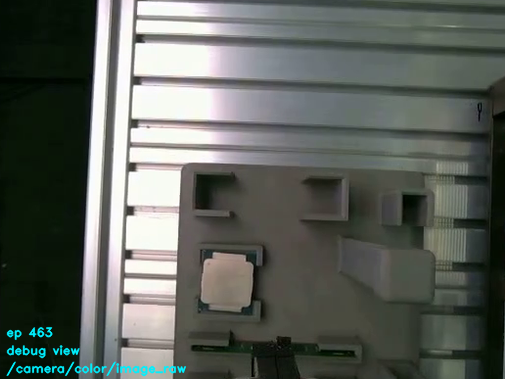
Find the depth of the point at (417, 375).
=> It's roughly 30.8 centimeters from the lens.
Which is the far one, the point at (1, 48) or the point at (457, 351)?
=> The farther one is the point at (1, 48).
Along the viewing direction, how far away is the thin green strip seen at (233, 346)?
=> Depth: 32.6 centimeters.
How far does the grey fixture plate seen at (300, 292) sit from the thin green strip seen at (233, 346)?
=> ~7.4 centimeters
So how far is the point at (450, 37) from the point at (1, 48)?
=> I'd say 133.7 centimeters.
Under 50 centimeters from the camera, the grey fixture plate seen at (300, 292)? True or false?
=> True
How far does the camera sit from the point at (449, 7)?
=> Depth: 36.5 centimeters.
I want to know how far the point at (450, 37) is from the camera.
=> I'd estimate 36.3 centimeters.
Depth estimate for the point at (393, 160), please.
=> It's roughly 35.5 centimeters from the lens.
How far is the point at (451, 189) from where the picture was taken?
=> The depth is 35.2 centimeters.
